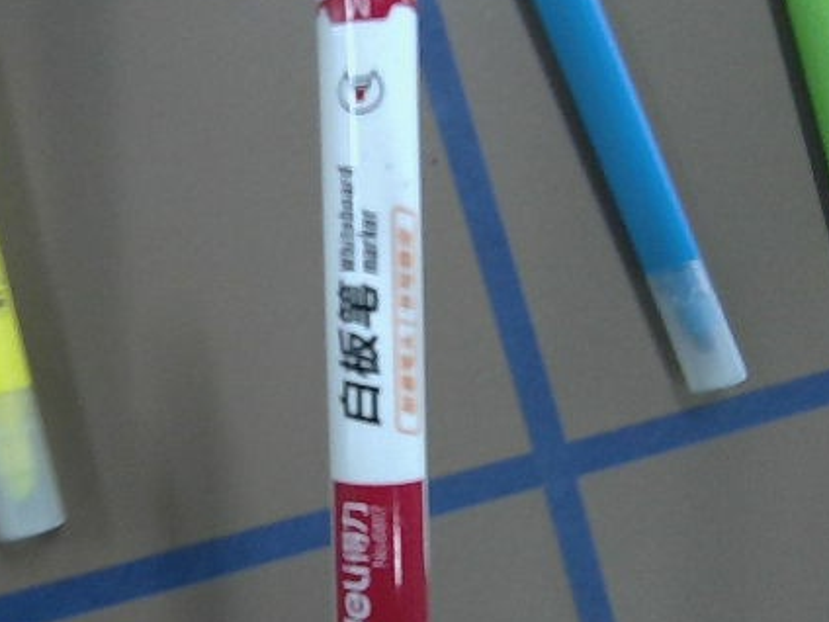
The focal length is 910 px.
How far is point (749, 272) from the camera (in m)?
0.260
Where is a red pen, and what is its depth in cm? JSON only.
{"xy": [368, 4], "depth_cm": 12.7}
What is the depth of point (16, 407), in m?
0.219
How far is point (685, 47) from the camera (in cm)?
25.9
